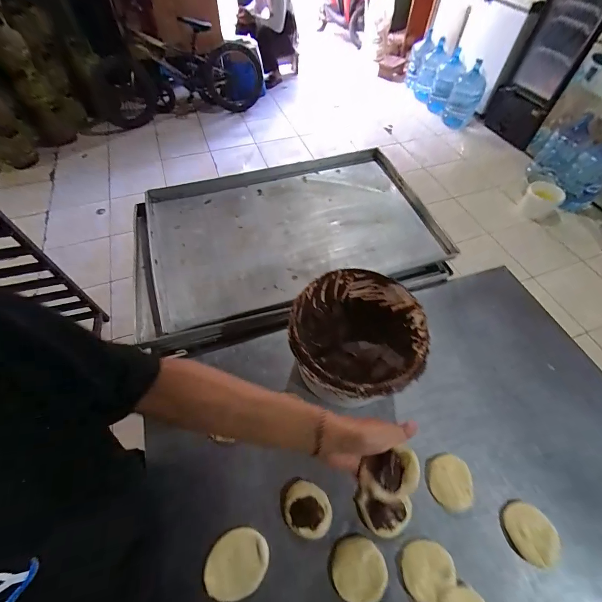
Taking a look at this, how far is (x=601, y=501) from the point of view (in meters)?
0.502

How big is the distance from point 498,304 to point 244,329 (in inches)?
23.36

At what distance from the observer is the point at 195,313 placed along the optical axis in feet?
2.150

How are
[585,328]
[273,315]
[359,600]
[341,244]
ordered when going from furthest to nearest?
[585,328] → [341,244] → [273,315] → [359,600]

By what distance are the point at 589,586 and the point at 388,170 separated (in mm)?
957

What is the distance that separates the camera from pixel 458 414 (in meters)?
0.574

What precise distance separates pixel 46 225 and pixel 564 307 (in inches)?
131.06

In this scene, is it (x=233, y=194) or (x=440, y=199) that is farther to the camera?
(x=440, y=199)

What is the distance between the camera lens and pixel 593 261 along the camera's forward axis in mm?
1980

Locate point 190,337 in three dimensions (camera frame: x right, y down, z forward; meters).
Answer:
(-0.229, 0.075, 0.620)

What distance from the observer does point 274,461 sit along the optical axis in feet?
1.628

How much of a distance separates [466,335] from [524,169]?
2174 millimetres

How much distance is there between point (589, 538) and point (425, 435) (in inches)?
10.72

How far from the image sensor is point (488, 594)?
1.425 feet

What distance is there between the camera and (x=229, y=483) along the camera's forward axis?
48.1 cm

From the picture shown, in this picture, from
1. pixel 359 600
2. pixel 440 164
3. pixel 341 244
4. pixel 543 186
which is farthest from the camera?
pixel 440 164

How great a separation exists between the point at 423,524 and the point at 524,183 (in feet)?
8.196

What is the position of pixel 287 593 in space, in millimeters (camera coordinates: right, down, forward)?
(-20, 418, 430)

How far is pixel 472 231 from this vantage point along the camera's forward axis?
2.111m

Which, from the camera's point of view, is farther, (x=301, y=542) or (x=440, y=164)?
(x=440, y=164)

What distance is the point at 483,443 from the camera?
1.797 ft

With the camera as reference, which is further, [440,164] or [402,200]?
[440,164]

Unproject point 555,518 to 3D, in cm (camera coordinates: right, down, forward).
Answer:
(41.3, 35.3, 48.7)
